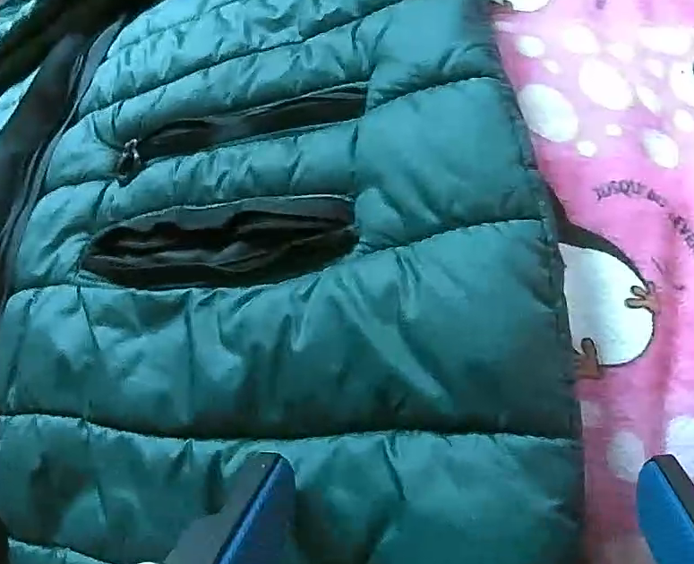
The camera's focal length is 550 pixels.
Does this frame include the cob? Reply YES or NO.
NO.

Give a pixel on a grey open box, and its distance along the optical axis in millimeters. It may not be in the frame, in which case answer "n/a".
n/a

